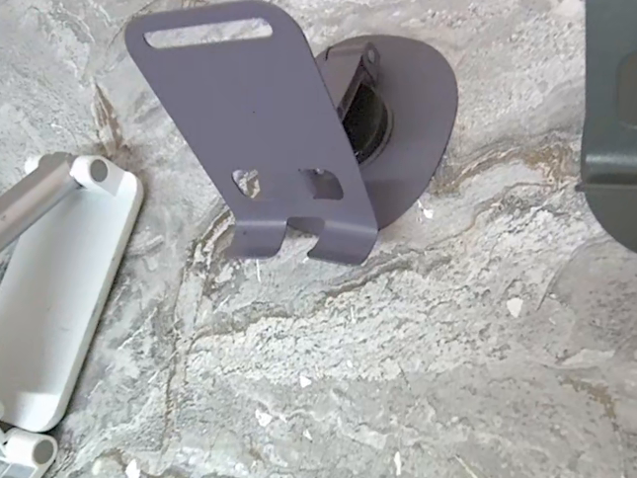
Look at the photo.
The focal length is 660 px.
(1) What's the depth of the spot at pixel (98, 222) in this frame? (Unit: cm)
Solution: 30.4 cm
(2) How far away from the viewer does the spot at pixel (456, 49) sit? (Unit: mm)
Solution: 253 mm
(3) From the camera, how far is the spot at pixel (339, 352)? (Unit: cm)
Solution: 22.7 cm
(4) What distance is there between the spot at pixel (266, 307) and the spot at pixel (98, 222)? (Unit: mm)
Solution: 98 mm
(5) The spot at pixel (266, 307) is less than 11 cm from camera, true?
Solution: No
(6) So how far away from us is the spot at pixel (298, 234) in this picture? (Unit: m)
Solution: 0.234 m
